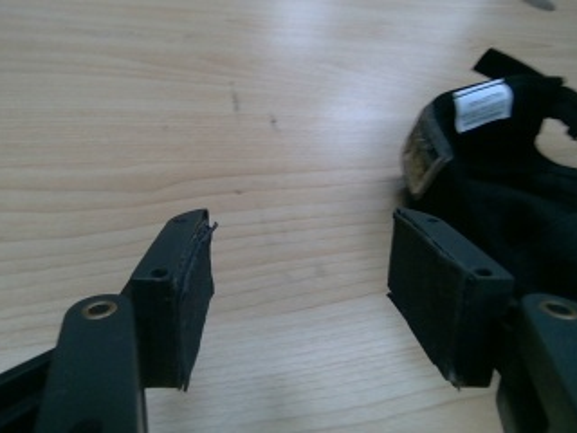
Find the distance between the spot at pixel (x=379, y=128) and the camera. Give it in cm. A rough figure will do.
25 centimetres
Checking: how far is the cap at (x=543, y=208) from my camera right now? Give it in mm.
188 millimetres
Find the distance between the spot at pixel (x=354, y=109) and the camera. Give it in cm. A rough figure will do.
26 centimetres
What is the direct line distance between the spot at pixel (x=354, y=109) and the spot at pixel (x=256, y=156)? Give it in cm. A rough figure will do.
8 centimetres
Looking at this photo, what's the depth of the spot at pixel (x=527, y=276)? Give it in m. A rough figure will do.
0.18 metres
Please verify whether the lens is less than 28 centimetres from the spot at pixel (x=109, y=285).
yes
